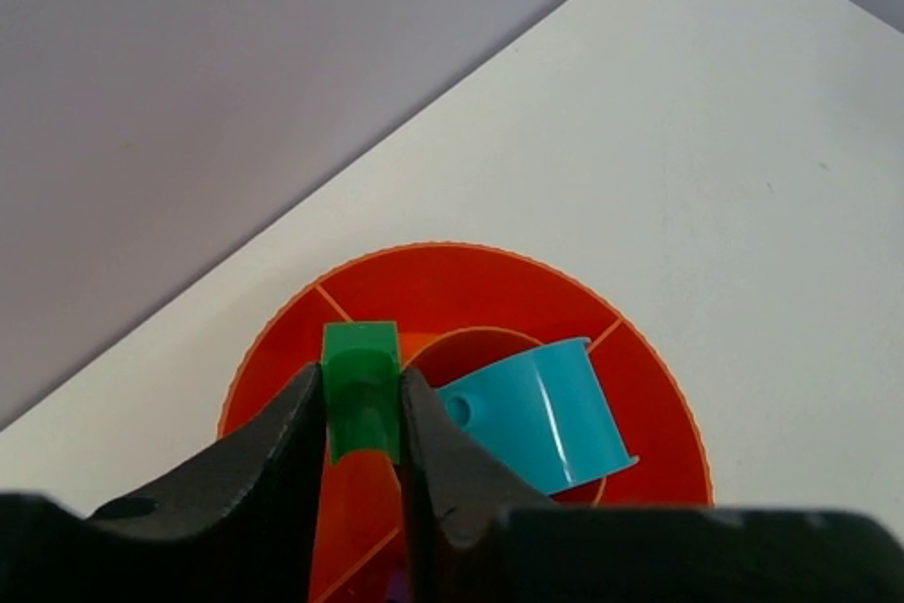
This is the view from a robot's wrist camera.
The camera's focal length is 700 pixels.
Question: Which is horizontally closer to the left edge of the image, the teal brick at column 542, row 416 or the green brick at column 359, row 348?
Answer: The green brick.

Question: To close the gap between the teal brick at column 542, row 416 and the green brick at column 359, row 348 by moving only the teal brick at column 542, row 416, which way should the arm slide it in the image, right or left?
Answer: Left.

